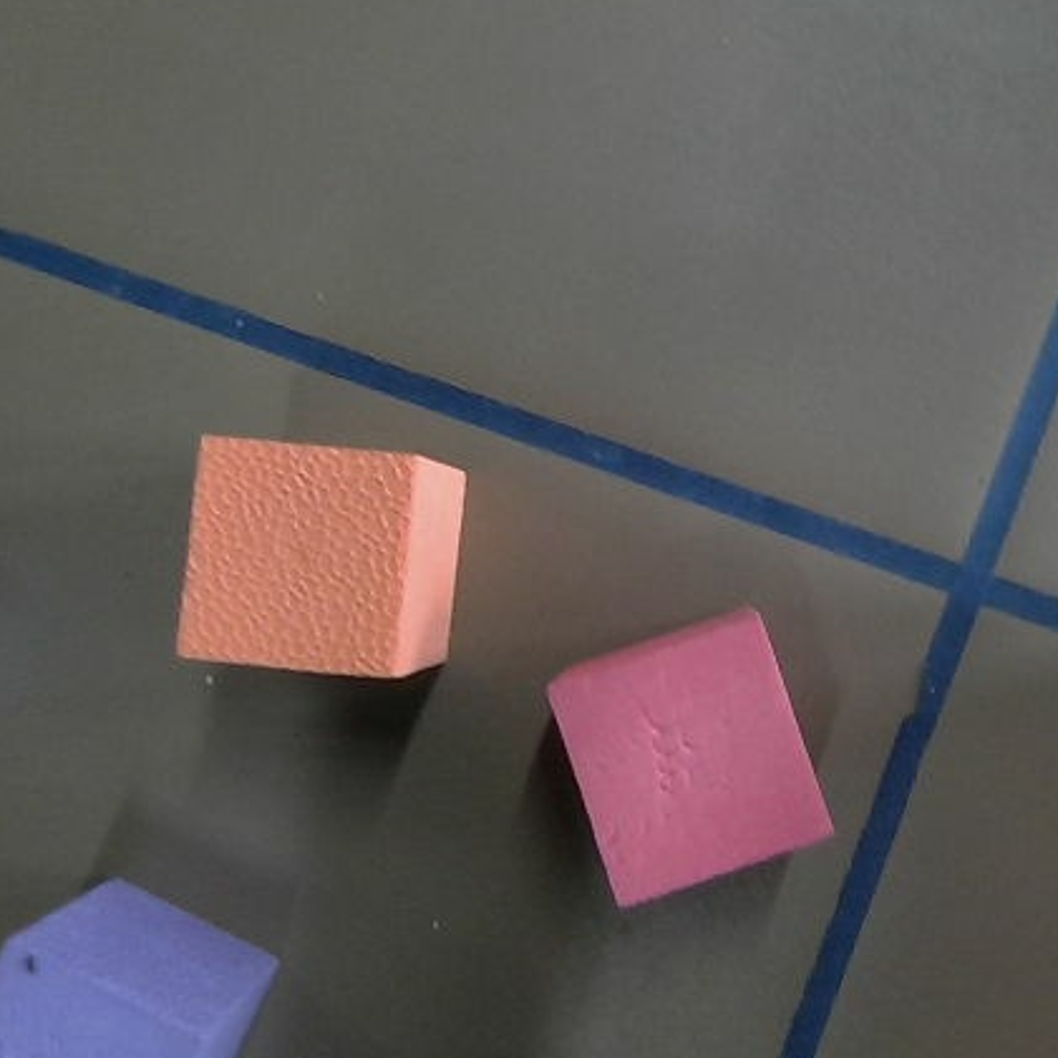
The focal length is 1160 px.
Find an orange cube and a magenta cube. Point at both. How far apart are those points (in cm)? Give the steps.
Orange cube: at (321, 568), depth ≈ 30.9 cm
Magenta cube: at (686, 746), depth ≈ 30.5 cm
Gap in the image plane ≈ 10.7 cm
Depth gap = 30.9 - 30.5 = 0.4 cm
Distance = √(gap in the image plane² + depth gap²) = √(10.7² + 0.4²) = 10.7 cm
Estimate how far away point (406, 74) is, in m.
0.372
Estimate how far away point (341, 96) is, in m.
0.373
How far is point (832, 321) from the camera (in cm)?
36.3
